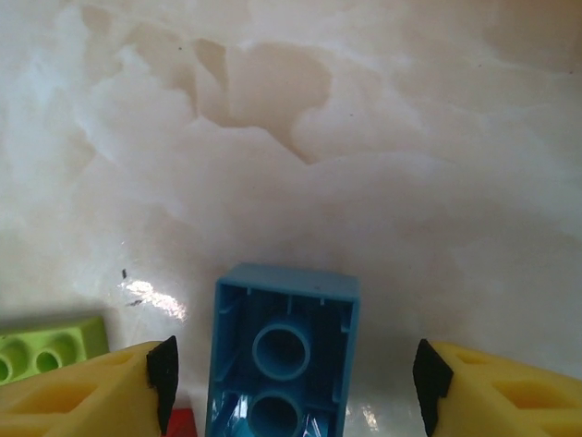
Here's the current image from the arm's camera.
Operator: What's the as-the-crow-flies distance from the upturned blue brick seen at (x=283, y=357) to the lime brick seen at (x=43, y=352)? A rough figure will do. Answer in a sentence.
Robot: The distance is about 70 mm.
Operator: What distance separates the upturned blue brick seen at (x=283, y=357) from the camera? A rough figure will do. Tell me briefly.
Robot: Estimated at 86 mm.
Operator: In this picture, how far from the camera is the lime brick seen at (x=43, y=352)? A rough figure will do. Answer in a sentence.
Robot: The lime brick seen at (x=43, y=352) sits about 102 mm away.
